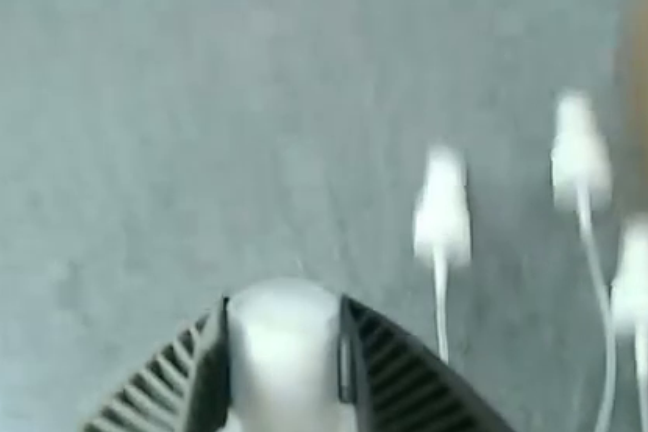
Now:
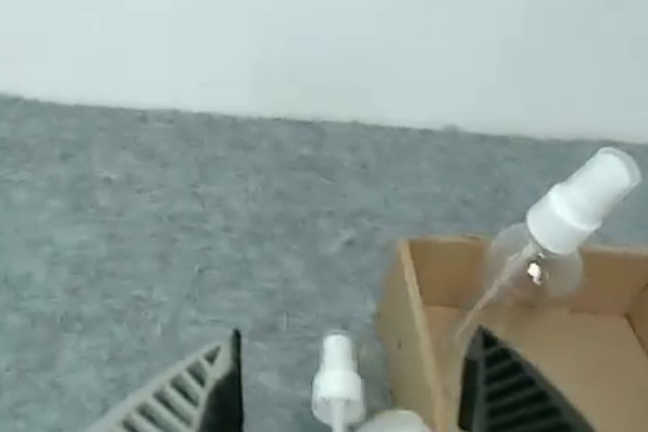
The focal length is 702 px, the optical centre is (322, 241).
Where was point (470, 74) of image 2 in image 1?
out of view
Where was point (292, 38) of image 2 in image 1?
out of view
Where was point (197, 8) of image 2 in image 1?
out of view
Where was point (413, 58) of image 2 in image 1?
out of view
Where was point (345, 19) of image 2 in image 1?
out of view
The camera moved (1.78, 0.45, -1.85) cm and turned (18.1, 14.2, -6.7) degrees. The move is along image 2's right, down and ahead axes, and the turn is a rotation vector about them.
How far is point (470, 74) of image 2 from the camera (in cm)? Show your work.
In image 1: out of view, so can't triangulate
Depth by eye ≈ 49.2 cm
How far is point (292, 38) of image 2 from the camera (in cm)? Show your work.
In image 1: out of view, so can't triangulate
Depth by eye ≈ 46.4 cm
